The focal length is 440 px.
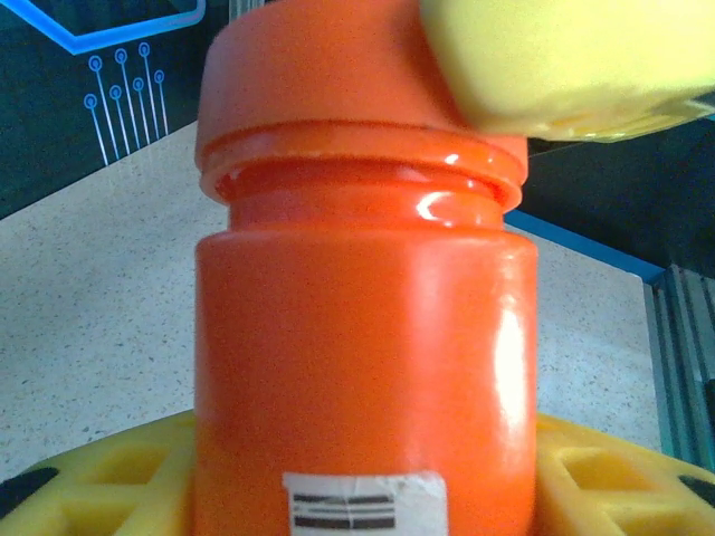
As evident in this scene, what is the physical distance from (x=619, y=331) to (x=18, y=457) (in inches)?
23.34

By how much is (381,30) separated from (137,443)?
6.9cm

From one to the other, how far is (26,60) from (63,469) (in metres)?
0.523

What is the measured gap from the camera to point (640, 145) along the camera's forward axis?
0.561m

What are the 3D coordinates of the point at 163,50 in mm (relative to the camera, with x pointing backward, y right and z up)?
(-577, -260, 290)

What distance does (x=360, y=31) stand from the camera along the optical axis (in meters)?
0.050

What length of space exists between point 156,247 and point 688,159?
656 millimetres

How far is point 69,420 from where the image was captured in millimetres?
330

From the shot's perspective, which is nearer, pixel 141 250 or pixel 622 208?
pixel 141 250

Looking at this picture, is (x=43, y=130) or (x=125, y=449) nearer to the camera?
(x=125, y=449)

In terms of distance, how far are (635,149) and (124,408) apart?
2.136 feet

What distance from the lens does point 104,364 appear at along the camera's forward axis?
1.205 feet

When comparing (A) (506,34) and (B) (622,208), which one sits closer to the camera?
(A) (506,34)

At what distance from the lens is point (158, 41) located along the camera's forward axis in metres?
0.562

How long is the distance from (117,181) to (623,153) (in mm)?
660

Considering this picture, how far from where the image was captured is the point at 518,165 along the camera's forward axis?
6.1 centimetres

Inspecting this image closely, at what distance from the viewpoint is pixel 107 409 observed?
34.1cm

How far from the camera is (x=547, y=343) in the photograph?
0.477 meters

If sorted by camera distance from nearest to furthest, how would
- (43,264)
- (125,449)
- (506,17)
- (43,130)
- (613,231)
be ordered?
(506,17) → (125,449) → (43,264) → (43,130) → (613,231)

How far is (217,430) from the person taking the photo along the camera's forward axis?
0.056m

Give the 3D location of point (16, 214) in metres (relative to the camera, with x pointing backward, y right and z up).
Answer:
(-0.473, -0.376, 0.058)

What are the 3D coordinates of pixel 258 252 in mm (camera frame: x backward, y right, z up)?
(-52, -12, 2)

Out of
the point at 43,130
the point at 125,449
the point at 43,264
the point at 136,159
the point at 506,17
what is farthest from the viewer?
the point at 136,159
